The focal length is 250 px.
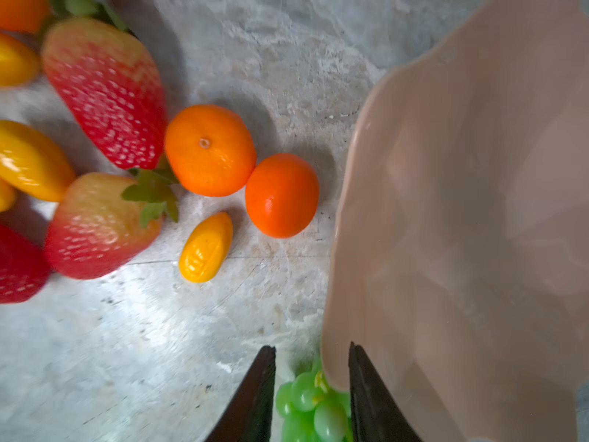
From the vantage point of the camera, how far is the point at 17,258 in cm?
12.6

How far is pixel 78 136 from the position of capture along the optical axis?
13.4 centimetres

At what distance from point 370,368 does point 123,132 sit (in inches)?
5.33

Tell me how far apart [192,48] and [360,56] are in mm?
95

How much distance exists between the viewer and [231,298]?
163 millimetres

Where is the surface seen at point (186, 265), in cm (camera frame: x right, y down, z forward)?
(-5.6, 2.2, 13.3)

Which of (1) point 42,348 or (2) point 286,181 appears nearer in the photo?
(2) point 286,181

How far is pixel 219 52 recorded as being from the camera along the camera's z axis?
0.136m

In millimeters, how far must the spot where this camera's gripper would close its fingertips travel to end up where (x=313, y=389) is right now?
64

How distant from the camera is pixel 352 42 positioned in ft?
0.478

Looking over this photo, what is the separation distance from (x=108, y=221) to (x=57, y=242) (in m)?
0.026

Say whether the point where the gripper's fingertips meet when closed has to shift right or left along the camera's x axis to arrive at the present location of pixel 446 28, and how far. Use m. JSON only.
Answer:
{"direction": "right", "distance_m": 0.093}

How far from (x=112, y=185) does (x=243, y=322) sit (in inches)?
4.10

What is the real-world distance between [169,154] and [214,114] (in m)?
0.027

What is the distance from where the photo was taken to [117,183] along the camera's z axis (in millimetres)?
120

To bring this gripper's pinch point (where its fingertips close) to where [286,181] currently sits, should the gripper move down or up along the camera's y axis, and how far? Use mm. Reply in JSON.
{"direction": "up", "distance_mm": 67}

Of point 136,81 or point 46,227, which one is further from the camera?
point 46,227

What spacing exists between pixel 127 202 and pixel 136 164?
19mm

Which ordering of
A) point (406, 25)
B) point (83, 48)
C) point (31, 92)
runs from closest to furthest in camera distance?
point (83, 48), point (31, 92), point (406, 25)

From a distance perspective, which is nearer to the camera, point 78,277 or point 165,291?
point 78,277

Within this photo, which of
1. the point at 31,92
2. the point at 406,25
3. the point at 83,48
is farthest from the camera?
the point at 406,25

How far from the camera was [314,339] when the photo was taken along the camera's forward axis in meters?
0.178

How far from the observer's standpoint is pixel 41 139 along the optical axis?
12.0 cm

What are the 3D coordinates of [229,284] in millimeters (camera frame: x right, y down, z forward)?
(-40, 38, 161)

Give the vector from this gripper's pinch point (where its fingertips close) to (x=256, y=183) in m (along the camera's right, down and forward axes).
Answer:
(-0.023, -0.066, 0.028)

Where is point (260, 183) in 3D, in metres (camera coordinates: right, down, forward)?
(-0.016, -0.017, 0.122)

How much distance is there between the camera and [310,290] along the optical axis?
0.171 meters
